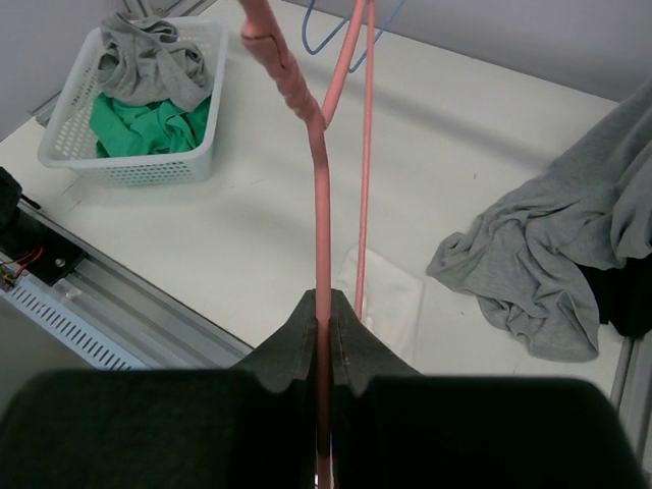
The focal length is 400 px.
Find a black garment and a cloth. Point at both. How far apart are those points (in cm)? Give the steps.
Black garment: at (621, 290), depth ≈ 50.3 cm
Cloth: at (148, 66), depth ≈ 62.5 cm
Difference across the image ≈ 74.4 cm
Depth difference = 62.5 - 50.3 = 12.2 cm
Distance = sqrt(difference across the image^2 + depth difference^2) = sqrt(74.4^2 + 12.2^2) = 75.4 cm
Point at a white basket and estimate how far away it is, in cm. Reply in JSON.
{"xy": [68, 142], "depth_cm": 63.0}
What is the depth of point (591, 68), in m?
0.730
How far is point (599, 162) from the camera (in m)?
0.565
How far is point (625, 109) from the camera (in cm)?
51.3
